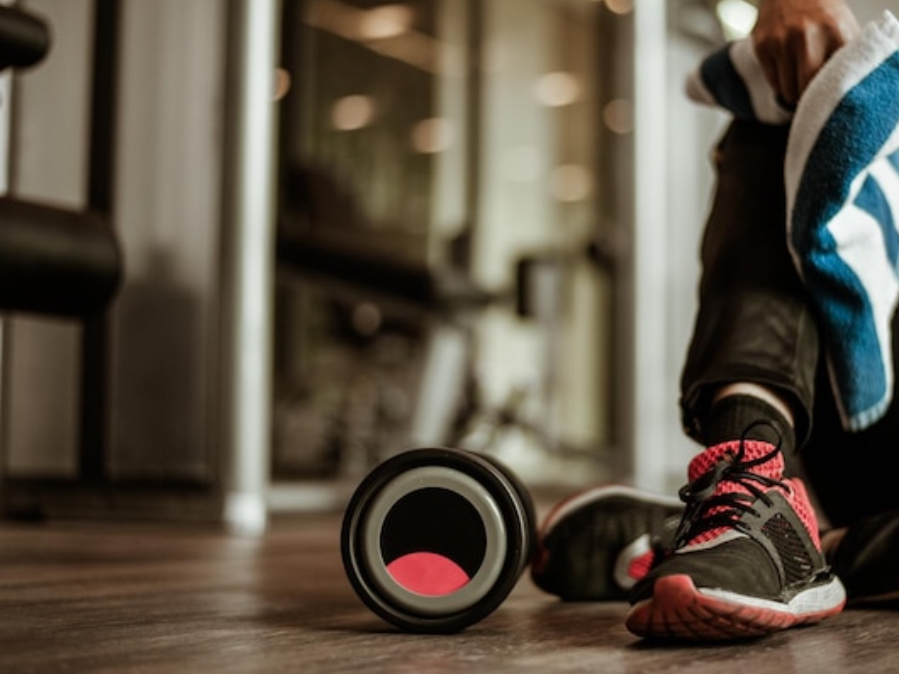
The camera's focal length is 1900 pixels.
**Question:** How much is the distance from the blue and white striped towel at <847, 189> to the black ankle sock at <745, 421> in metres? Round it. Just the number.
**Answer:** 0.2

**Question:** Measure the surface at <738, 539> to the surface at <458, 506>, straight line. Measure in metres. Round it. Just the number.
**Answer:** 0.2

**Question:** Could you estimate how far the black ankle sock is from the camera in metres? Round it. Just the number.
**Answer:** 1.6

